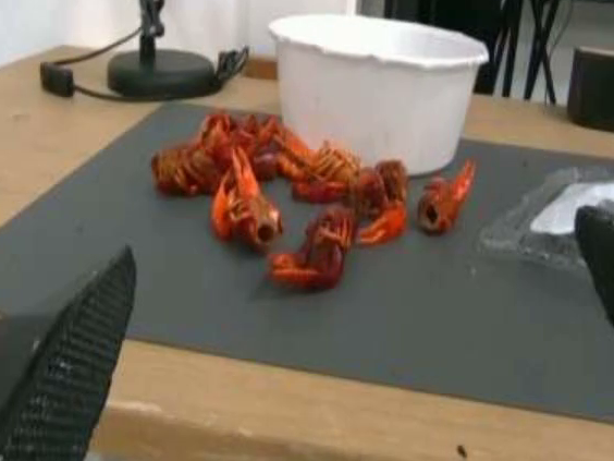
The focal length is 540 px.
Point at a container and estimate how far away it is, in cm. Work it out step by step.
Location: (379, 87)
Edge pixels: (278, 64), (466, 111)
Size in the image = √((466 - 278)² + (111 - 64)²) = 194 px
True size ≈ 18.4 cm
Distance from the camera = focal length · true size / size in the image = 540 · 18.4 / 194 = 51.2 cm
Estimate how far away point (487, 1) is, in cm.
242.6
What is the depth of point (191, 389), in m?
0.264
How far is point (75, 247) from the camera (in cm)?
36.1
